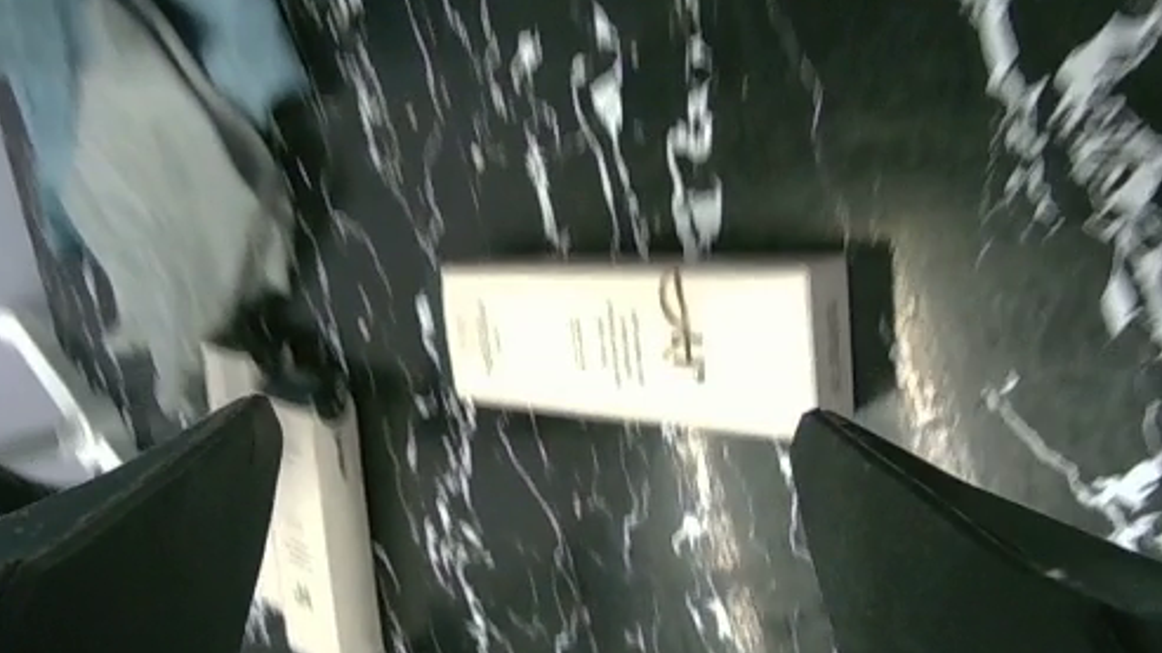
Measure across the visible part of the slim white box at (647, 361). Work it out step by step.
Physical size ≈ 5.7 cm
Endpoints: (646, 265), (649, 421)
Size in the image = √((649 - 646)² + (421 - 265)²) = 156 px
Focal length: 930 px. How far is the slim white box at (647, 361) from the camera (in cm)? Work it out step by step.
Distance = focal length × physical size / size in the image = 930 × 5.7 / 156 = 34.0 cm
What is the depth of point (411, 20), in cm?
43.7
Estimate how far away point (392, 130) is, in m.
0.462
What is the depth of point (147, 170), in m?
0.589
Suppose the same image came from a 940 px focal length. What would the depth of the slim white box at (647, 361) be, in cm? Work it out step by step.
Distance = focal length × physical size / size in the image = 940 × 5.7 / 156 = 34.3 cm
